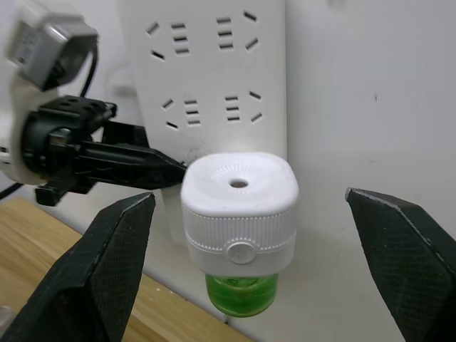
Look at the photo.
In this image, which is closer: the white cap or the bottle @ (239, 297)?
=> The white cap, by the look of it.
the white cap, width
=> Approximately 45 mm.
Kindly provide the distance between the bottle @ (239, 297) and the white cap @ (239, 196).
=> Approximately 63 mm.
